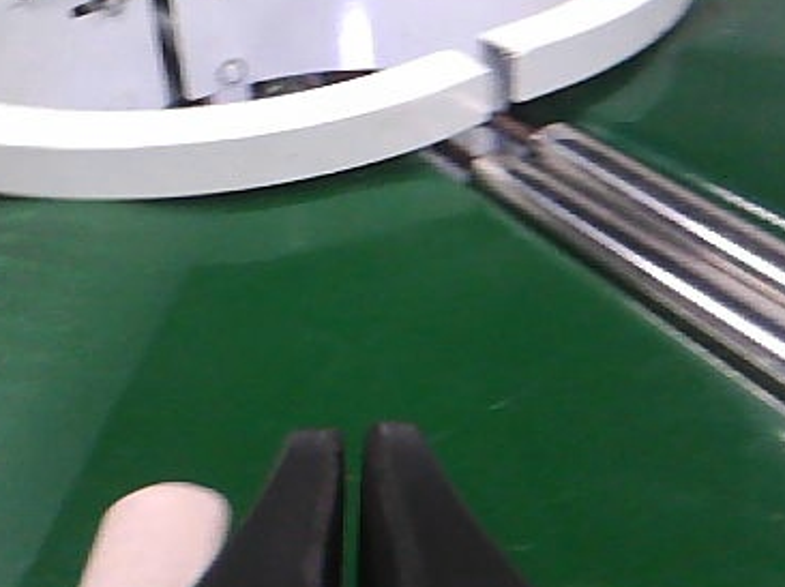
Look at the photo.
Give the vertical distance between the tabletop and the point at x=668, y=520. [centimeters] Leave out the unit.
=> 0.0
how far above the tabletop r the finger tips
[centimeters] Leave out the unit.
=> 19.8
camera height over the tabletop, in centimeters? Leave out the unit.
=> 28.9
